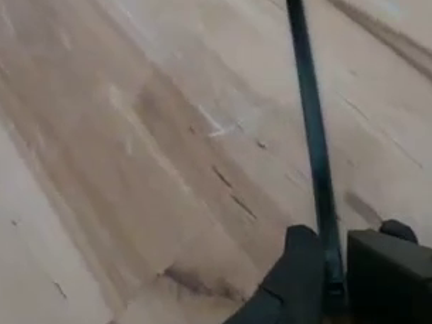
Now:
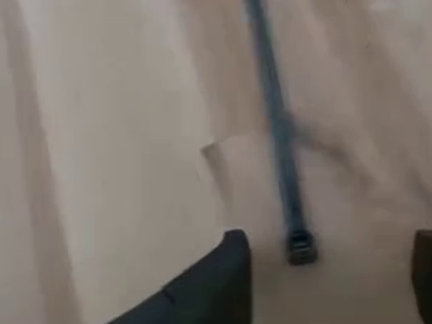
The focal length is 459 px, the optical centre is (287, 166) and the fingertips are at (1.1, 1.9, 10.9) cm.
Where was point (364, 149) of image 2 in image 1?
[248, 275]
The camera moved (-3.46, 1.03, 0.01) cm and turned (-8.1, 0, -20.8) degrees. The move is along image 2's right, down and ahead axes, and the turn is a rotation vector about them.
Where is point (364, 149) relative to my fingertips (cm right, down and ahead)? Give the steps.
Same point in image 1: (248, 275)
Lens distortion: small
Without the rotation = (248, 275) rotated by (8.1, 0, 20.8) degrees = (225, 189)
Parallax in x = 225 - 364 = -139 px
Pixels from centre = 225 - 287 = -62 px
Depth = (focal length * move right - pixels from centre * move ahead) / parallax = (459 * (-3.46) - (-62) * 0.01) / (-139) = (-1588.14 - (-0.62)) / (-139) = -1587.52 / (-139) = 11.4 cm
Right of the camera = (x - centre x) * depth / focal length = (364 - 287) * 11.4 / 459 = 1.9 cm
Down from the camera = (y - centre y) * depth / focal length = (149 - 166) * 11.4 / 459 = -0.4 cm
From the fingertips = (right, down, depth) - fingertips = (1.9, -0.4, 11.4) - (1.1, 1.9, 10.9) = (0.8, -2.3, 0.5) cm
Between the fingers? no
